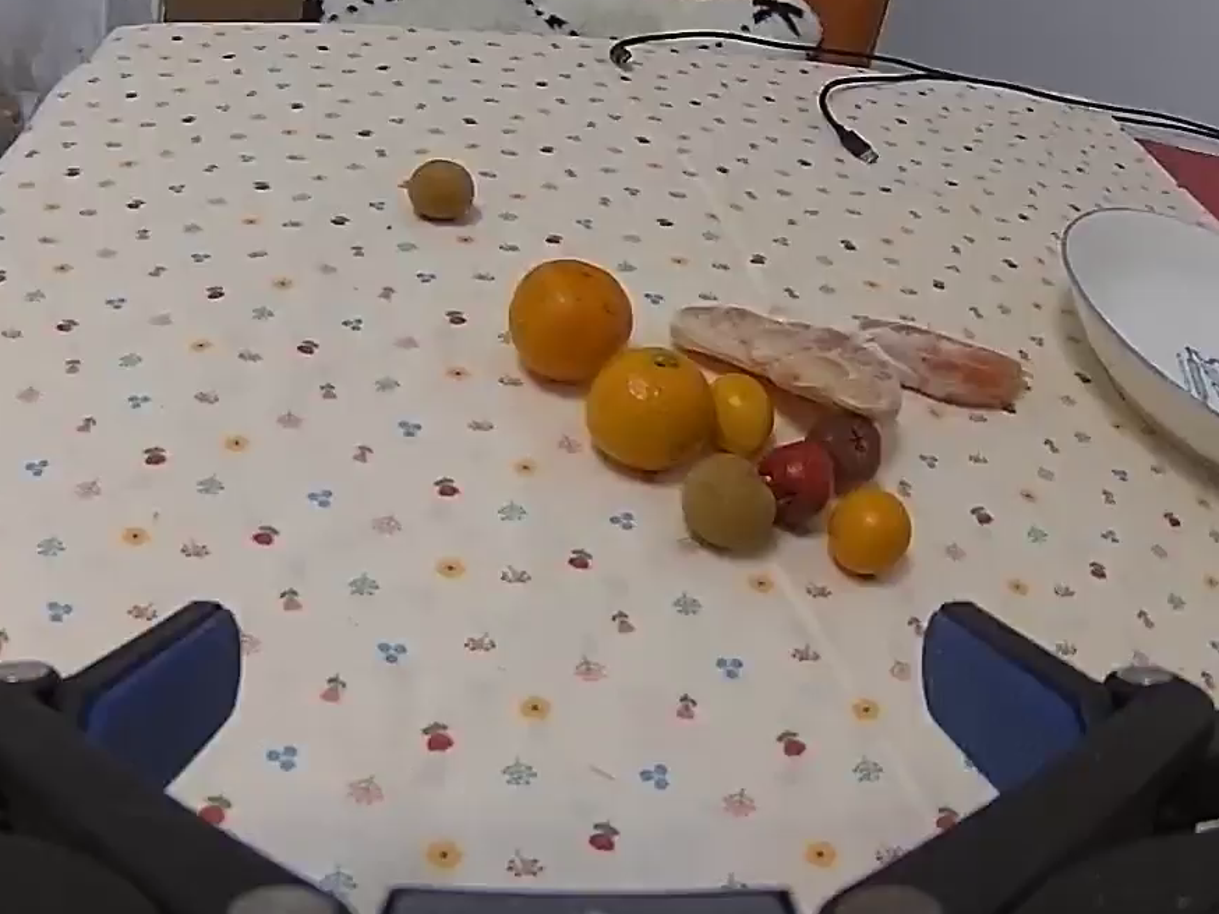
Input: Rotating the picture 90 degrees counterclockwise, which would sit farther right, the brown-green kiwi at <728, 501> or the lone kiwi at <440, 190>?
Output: The brown-green kiwi
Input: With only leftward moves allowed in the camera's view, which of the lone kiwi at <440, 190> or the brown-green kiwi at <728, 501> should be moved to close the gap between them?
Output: The brown-green kiwi
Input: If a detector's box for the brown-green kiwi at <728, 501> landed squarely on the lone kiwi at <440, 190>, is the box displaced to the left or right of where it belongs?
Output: Left
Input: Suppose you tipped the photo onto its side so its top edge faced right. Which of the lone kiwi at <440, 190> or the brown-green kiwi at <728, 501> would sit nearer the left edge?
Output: The brown-green kiwi
